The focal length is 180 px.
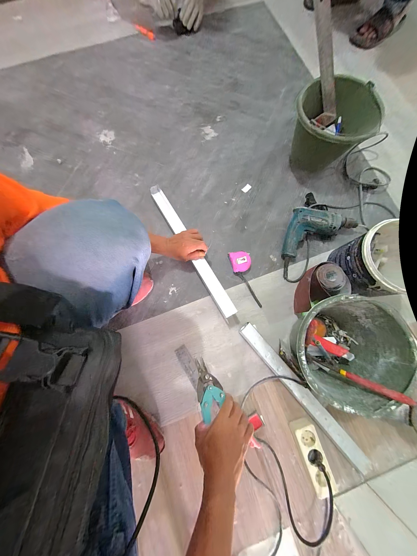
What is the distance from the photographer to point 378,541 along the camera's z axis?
37.0 cm

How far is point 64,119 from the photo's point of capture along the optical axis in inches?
28.83

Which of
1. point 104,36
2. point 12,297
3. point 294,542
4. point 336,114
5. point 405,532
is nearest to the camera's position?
point 12,297

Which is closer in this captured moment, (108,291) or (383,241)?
(108,291)

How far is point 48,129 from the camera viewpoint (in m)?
0.731

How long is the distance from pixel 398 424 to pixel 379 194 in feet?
2.375

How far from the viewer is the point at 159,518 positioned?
45.7 centimetres

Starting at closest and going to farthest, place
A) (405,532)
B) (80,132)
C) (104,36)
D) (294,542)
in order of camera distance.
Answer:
(405,532) → (294,542) → (80,132) → (104,36)

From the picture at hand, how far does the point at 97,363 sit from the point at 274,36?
4.467 ft

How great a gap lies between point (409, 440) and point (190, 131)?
1210 mm

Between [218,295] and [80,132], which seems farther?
[80,132]

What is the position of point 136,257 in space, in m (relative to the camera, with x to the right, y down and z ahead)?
(-0.086, -0.025, 0.214)

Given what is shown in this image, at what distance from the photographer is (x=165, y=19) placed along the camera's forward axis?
0.764 metres

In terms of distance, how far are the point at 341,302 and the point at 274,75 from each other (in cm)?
95.7

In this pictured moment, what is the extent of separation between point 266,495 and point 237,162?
1.032m

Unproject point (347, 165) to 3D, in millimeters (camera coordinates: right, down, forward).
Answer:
(521, -421, 669)

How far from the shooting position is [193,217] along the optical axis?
636mm

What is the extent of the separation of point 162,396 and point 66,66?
1.331 meters

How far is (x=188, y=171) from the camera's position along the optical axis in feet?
2.234

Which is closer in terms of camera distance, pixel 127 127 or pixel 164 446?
pixel 164 446

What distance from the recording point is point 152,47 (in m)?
0.761

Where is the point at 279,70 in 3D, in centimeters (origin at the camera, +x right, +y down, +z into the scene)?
(30.0, -87.1, 75.1)

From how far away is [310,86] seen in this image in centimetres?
54.1
